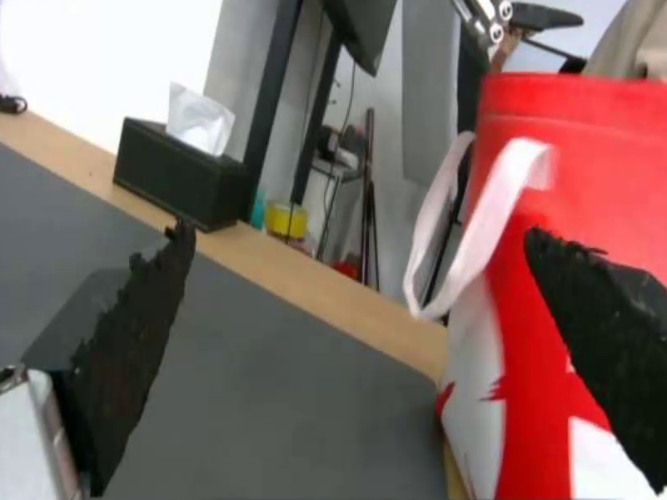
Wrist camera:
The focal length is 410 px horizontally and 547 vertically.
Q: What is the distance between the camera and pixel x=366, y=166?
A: 267.5 cm, roughly.
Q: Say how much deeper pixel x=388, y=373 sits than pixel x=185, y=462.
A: 23.4 cm, approximately.
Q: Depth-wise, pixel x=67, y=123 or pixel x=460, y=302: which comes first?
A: pixel x=460, y=302
